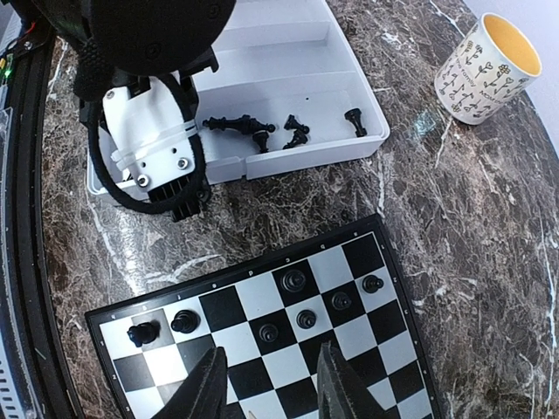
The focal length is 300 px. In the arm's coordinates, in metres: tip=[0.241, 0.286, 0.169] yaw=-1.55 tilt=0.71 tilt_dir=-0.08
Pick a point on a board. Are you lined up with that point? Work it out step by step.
Board: pixel (239, 298)
Spot straight below the gripper: (258, 320)
Error right in the picture ≈ -0.015 m
Error up in the picture ≈ 0.017 m
Picture right, in the arm's axes = (cos(yaw), sin(yaw)) = (cos(-1.55), sin(-1.55)) = (0.021, -1.000)
Picture up, in the arm's axes = (-sin(yaw), cos(yaw)) = (1.000, 0.021)
Move = error right · picture right + error up · picture up = -0.015 · (0.021, -1.000) + 0.017 · (1.000, 0.021) = (0.017, 0.015) m
New position = tip + move = (0.241, 0.286) + (0.017, 0.015) = (0.258, 0.301) m
Distance to move = √(0.017² + 0.015²) = 0.023 m
Lined up (within 0.02 m)? 0.023 ≥ 0.02, so no
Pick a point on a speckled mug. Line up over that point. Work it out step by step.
Speckled mug: pixel (495, 63)
Spot straight below the gripper: (258, 320)
Error right in the picture ≈ 0.224 m
Error up in the picture ≈ 0.217 m
Picture right, in the arm's axes = (cos(yaw), sin(yaw)) = (cos(-1.55), sin(-1.55)) = (0.021, -1.000)
Picture up, in the arm's axes = (-sin(yaw), cos(yaw)) = (1.000, 0.021)
Move = error right · picture right + error up · picture up = 0.224 · (0.021, -1.000) + 0.217 · (1.000, 0.021) = (0.222, -0.219) m
New position = tip + move = (0.241, 0.286) + (0.222, -0.219) = (0.463, 0.067) m
Distance to move = √(0.222² + (-0.219)²) = 0.312 m
Lined up to begin with (within 0.02 m)? 0.312 ≥ 0.02, so no
